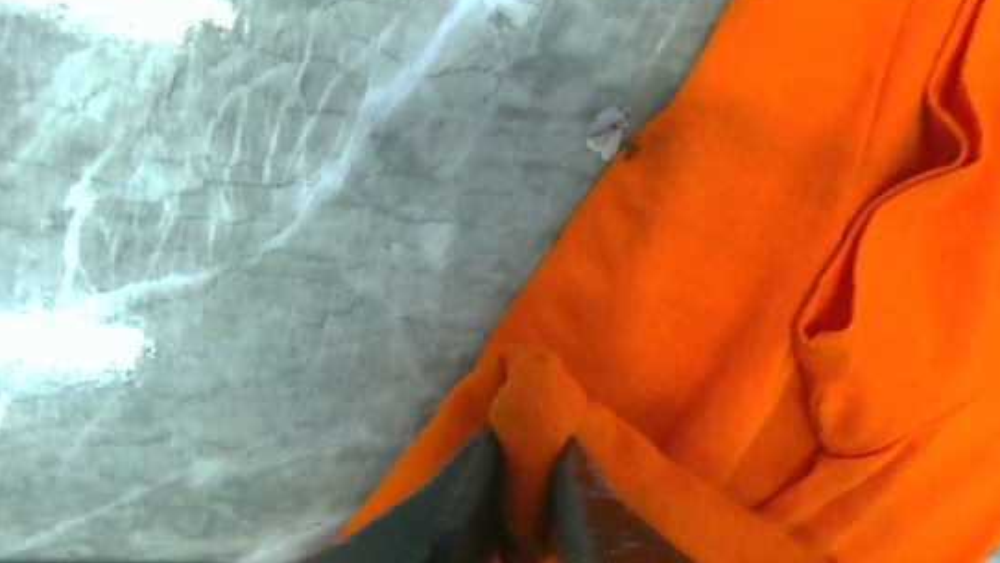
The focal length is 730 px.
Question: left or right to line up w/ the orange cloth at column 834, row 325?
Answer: Right.

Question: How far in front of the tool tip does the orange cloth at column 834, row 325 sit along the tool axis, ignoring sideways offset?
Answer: 0.042 meters.

